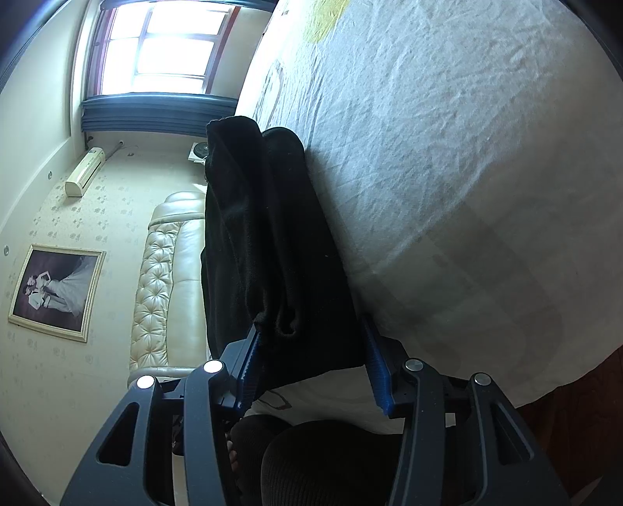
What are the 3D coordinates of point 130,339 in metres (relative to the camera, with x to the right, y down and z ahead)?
(-1.337, 0.564, 1.274)

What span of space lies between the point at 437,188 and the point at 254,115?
60.3 cm

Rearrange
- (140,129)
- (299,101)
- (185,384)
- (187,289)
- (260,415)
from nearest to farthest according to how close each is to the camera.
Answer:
(185,384) < (299,101) < (260,415) < (187,289) < (140,129)

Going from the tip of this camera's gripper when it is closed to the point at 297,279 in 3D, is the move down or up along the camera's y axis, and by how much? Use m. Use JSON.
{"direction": "up", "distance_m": 0.028}

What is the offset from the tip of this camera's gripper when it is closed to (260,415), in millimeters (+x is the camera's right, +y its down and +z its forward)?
(-99, 240, 225)

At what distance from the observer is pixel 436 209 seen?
0.231ft

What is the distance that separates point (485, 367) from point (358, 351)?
59 millimetres

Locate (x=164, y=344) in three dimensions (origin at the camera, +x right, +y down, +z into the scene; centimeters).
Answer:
(-90.6, 49.8, 116.2)

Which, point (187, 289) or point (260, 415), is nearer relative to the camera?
point (260, 415)

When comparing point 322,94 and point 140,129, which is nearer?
point 322,94

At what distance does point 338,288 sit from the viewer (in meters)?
0.113

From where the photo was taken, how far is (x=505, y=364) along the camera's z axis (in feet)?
0.205

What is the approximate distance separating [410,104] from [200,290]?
62.36 inches

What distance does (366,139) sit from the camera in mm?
98

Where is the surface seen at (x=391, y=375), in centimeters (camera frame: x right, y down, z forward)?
(2.6, 3.9, 7.3)

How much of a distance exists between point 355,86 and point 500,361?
0.497 ft

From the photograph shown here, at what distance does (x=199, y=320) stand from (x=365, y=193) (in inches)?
57.50

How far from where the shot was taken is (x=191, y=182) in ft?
7.799

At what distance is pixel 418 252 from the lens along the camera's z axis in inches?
3.13

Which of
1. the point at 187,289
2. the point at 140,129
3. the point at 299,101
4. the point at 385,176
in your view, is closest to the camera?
the point at 385,176

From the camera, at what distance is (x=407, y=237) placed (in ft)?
0.269

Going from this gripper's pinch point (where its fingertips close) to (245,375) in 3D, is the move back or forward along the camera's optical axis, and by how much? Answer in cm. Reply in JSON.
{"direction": "back", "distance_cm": 5.2}

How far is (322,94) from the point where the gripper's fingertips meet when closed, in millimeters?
159

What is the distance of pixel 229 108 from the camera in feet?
7.751

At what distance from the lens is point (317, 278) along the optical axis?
11.4 cm

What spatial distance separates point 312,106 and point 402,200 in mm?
130

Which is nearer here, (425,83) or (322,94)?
(425,83)
